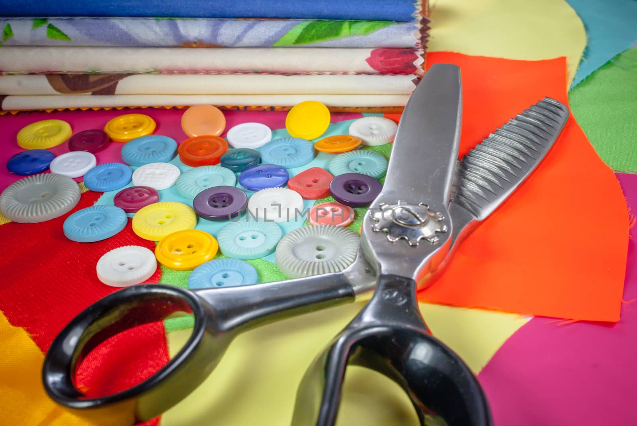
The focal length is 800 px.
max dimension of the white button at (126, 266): 0.020 metres
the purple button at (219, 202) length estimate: 0.020 metres
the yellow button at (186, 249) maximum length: 0.022 metres
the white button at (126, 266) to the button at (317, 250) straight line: 0.063 metres
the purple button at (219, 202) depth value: 0.294 metres
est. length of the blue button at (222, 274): 0.022 metres
